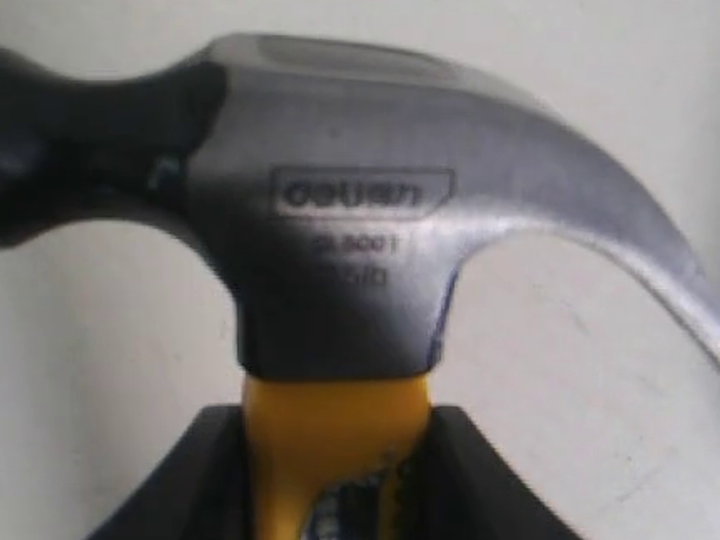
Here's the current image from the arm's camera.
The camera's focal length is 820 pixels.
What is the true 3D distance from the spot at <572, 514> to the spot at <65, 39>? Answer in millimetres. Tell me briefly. Going straight from the spot at <572, 514> to the spot at <65, 39> covers 140 mm.
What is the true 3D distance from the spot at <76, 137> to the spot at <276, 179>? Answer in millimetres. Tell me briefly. Going straight from the spot at <76, 137> to the spot at <276, 179> covers 19 mm.
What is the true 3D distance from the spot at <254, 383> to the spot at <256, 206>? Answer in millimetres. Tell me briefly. Going straight from the spot at <254, 383> to the spot at <256, 206> covers 26 mm.
